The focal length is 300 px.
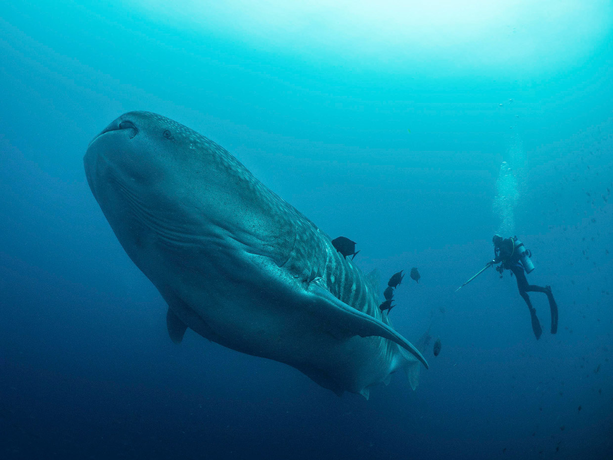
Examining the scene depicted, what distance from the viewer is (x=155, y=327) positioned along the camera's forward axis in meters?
24.2

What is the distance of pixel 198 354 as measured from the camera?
19.0 m

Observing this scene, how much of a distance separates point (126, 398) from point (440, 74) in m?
40.5

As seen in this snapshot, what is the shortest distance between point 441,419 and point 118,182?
1452cm

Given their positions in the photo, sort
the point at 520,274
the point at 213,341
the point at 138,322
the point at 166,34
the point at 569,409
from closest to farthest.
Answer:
1. the point at 213,341
2. the point at 520,274
3. the point at 569,409
4. the point at 138,322
5. the point at 166,34

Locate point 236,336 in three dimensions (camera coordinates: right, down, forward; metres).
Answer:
(-0.69, 1.05, 2.92)

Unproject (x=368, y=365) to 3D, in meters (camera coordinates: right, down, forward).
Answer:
(1.00, 2.18, 4.78)

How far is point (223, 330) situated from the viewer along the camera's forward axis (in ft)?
9.47

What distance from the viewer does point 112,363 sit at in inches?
599

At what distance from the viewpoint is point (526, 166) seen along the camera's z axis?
74875 mm

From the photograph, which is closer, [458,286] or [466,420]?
[466,420]

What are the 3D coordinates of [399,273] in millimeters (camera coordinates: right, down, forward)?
(1856, 861, 5930)

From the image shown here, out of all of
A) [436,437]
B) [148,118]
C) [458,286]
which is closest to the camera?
[148,118]

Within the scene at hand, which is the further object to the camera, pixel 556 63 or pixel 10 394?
pixel 556 63

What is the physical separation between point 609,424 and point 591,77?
157 feet

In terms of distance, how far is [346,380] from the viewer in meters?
4.68

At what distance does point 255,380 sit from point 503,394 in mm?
14652

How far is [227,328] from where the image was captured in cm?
281

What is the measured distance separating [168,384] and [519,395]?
19781 mm

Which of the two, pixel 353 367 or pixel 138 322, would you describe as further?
pixel 138 322

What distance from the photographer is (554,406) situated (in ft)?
57.0

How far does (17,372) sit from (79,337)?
21.8 ft

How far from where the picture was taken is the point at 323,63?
39.0 meters
